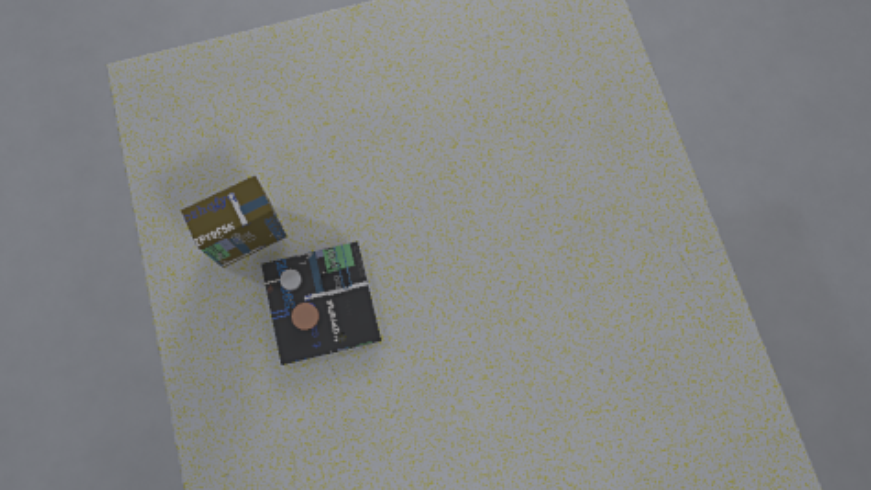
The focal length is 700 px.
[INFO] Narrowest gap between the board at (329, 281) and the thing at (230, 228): 0.015 m
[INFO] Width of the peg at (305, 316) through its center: 0.023 m
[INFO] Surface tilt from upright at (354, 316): 90 deg
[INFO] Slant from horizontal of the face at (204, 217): 0 deg
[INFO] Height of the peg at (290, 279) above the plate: 0.007 m
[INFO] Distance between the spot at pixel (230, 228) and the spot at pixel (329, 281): 0.120 m
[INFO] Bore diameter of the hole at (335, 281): 0.027 m
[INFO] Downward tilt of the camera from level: 77 deg
